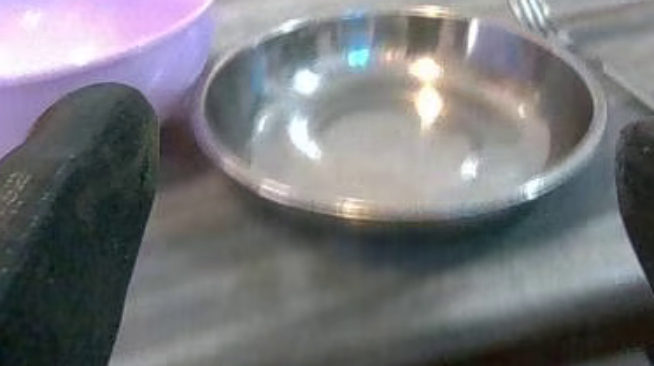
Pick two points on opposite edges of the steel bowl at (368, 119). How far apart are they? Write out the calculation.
Actual size ≈ 14.9 cm
Edges: (193, 119), (605, 119)
Size in pixels = 605 − 193 = 412 px
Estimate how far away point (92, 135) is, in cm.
8.1
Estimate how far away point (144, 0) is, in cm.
32.6
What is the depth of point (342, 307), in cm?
22.2
